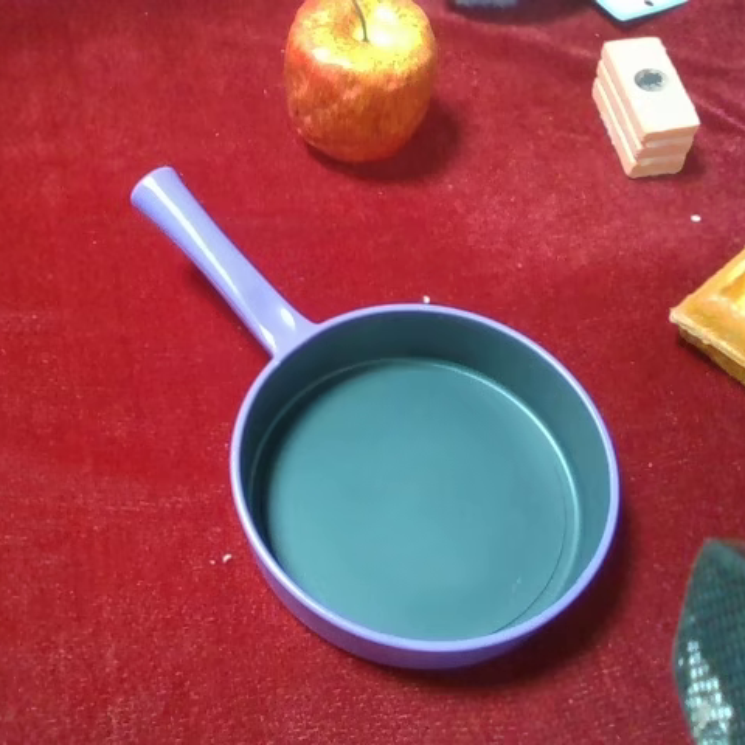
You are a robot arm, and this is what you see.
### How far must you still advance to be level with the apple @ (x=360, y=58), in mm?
350 millimetres

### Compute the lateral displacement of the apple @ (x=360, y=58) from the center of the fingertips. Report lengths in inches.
right 1.7 inches

